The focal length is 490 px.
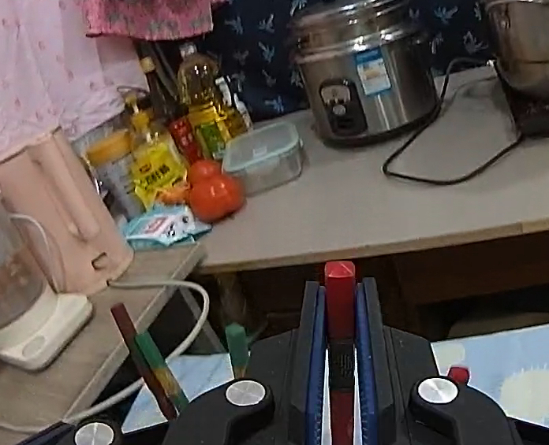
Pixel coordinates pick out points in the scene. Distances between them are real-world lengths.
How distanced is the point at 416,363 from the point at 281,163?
2.516 ft

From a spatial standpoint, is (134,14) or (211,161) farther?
(134,14)

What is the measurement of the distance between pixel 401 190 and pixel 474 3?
55.4 centimetres

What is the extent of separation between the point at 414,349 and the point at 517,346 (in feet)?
1.224

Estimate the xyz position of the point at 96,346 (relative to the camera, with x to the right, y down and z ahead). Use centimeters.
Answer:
(-22.7, 15.9, 57.7)

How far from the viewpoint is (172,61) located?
47.09 inches

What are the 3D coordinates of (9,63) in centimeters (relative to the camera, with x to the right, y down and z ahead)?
(-55.2, -30.4, 85.3)

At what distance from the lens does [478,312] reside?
0.742 metres

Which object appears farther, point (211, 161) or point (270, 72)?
point (270, 72)

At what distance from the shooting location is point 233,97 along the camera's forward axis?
1025 millimetres

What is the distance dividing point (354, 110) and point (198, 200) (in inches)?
12.15

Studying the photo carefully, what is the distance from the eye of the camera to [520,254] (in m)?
0.636

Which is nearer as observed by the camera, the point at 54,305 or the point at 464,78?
the point at 54,305

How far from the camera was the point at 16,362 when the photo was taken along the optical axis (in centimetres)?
57.1

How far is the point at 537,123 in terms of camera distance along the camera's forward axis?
24.94 inches

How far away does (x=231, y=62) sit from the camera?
1.216 m

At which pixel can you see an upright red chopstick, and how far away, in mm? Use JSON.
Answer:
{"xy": [341, 405], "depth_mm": 121}

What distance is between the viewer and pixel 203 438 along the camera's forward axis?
0.227 feet
